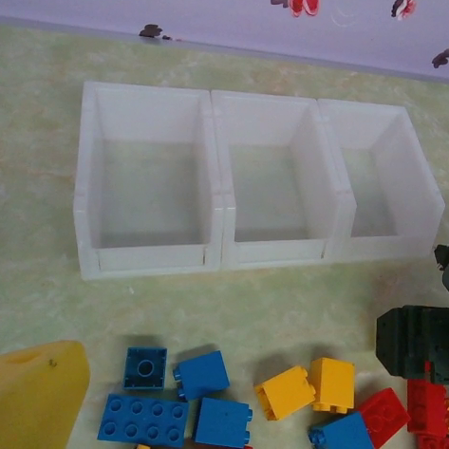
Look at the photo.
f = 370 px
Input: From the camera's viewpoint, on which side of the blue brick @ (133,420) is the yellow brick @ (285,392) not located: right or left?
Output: left
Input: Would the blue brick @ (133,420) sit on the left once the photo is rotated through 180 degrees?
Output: no
